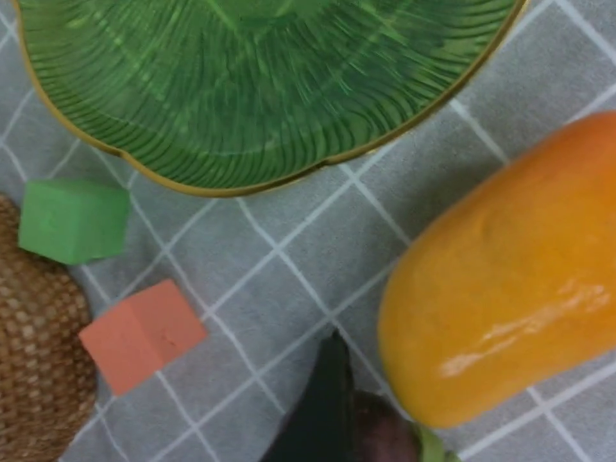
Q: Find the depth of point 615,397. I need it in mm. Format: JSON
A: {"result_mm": 215}
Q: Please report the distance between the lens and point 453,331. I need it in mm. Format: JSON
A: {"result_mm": 185}
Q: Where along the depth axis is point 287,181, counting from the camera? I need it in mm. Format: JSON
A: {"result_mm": 218}
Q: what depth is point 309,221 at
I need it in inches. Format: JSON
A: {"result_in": 10.1}
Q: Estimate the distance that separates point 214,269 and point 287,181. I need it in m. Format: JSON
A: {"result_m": 0.080}
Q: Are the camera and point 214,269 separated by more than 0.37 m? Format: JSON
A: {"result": false}
